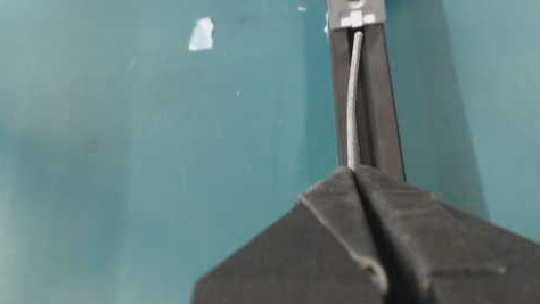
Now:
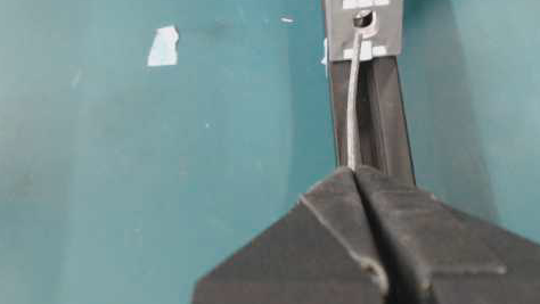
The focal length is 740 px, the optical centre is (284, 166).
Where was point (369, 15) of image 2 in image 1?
out of view
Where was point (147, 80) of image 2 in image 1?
[188, 64]
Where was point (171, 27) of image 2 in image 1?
[207, 18]
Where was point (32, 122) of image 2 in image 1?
[97, 100]
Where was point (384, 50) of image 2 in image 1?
[373, 18]
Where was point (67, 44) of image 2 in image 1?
[123, 39]
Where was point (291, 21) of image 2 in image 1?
[305, 9]
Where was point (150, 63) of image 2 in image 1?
[190, 48]
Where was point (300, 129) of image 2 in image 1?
[313, 93]
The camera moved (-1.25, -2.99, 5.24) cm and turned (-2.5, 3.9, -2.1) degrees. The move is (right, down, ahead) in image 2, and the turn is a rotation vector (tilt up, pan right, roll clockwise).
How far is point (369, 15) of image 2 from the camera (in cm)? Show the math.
In image 1: out of view, so can't triangulate
Estimated depth ≈ 20.0 cm
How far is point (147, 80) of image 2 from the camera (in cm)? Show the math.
In image 1: (188, 64)
Lens distortion: small
With the camera's turn undone = (188, 64) rotated by (2.5, -3.9, 2.1) degrees = (140, 25)
Disparity in y = 25 − 80 = -55 px
Pixels from centre = 25 − 166 = -141 px
Depth = (focal length × move down − pixels from centre × move ahead) / disparity = (740 × (-2.99) − (-141) × 5.24) / (-55) = (-2212.6 − (-738.84)) / (-55) = -1473.76 / (-55) = 26.8 cm
